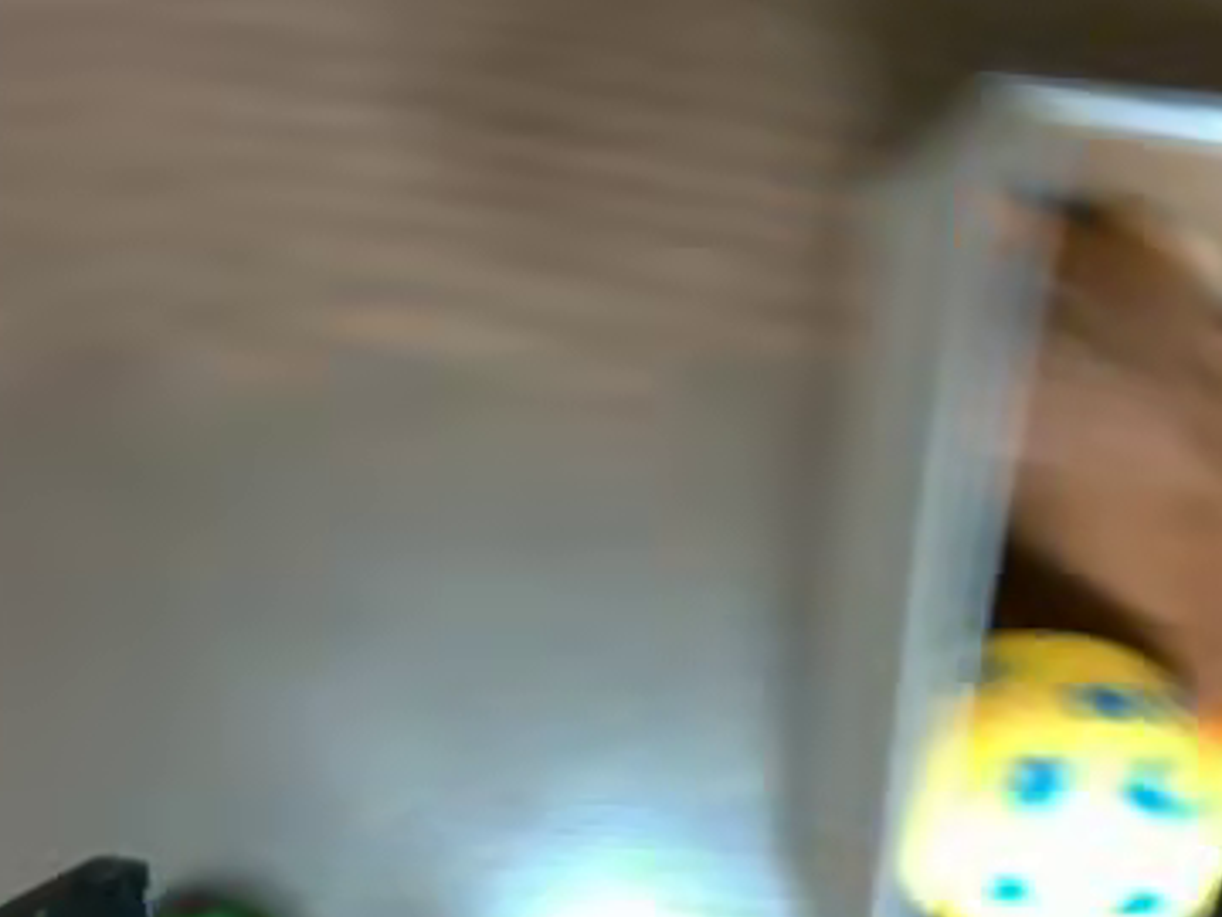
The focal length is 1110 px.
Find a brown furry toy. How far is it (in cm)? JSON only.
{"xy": [1165, 517], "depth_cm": 22.3}
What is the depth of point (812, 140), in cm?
28.6
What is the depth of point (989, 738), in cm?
20.9
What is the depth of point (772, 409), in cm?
29.3
